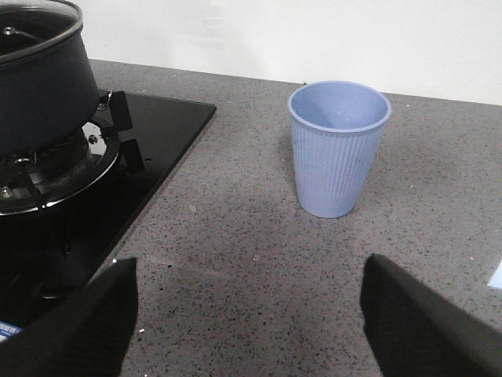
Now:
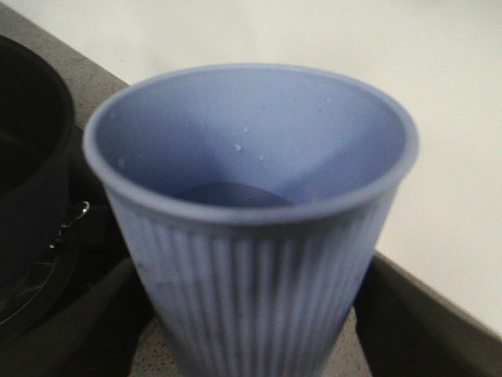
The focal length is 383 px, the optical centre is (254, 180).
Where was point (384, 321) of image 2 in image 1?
on the gripper
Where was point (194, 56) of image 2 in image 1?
[152, 12]
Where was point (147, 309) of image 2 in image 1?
on the gripper
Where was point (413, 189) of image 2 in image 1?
[334, 22]
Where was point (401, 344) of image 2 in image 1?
on the gripper
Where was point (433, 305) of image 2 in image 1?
on the gripper
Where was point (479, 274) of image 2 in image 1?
[410, 62]
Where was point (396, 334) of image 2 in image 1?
on the gripper
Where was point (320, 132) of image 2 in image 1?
out of view
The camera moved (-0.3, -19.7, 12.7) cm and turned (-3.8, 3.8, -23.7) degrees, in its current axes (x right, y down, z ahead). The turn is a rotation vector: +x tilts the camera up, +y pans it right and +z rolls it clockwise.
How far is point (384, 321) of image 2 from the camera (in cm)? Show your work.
In image 1: it moves with the camera, so can't triangulate
Estimated depth ≈ 9.9 cm
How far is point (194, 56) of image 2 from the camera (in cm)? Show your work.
In image 1: (152, 12)
Lens distortion: small
With the camera's turn undone = (152, 12) rotated by (3.8, -3.8, 23.7) degrees = (207, -55)
Parallax in y = -55 - 56 = -111 px
Pixels from centre = -55 - 180 = -235 px
Depth = (focal length · move down - pixels from centre · move ahead) / parallax = (383 · (-19.7) - (-235) · 12.7) / (-111) = (-7545.1 - (-2984.5)) / (-111) = -4560.6 / (-111) = 41.1 cm
